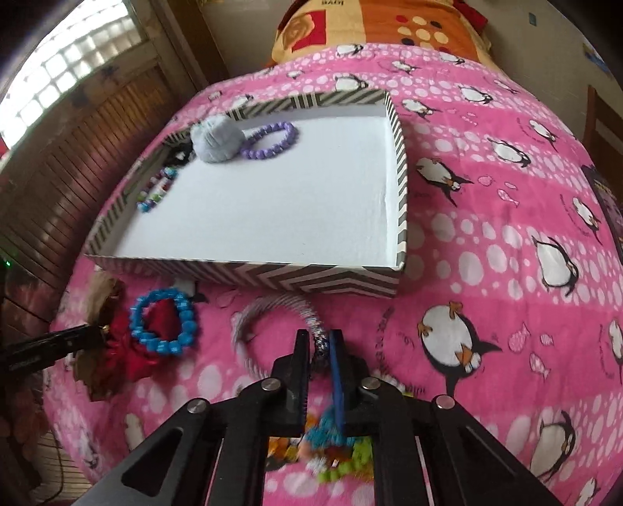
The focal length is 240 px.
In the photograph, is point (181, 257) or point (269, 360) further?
point (181, 257)

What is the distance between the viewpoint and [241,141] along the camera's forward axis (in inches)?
9.26

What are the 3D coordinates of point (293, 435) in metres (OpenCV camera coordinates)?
(-0.006, 0.051, 0.065)

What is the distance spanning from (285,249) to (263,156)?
12.4cm

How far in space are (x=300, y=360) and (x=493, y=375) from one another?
0.109 metres

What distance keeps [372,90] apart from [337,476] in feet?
1.049

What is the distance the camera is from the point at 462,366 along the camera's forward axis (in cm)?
10.6

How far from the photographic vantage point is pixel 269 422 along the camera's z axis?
65mm

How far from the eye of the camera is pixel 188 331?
146 millimetres

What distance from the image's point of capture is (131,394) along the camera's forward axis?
0.137m

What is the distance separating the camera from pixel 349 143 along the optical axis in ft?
0.678

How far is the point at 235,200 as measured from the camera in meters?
0.201

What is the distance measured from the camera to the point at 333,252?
15.4 centimetres

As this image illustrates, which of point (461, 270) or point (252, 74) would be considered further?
point (252, 74)

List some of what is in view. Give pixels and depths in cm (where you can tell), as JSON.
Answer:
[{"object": "striped tray", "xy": [249, 271], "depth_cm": 12.7}, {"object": "wooden wall", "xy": [67, 162]}, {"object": "red bow", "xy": [124, 350], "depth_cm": 13.8}, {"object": "orange pillow", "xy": [369, 26]}, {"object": "pale blue scrunchie", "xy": [216, 138], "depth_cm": 21.3}, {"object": "purple bracelet", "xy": [270, 140]}]

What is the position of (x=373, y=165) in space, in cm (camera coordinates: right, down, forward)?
(5.1, -9.4, 18.5)

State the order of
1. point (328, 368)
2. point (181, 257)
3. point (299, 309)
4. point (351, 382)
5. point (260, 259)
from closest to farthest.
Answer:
1. point (351, 382)
2. point (328, 368)
3. point (299, 309)
4. point (260, 259)
5. point (181, 257)

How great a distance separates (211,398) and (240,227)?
12.9 centimetres
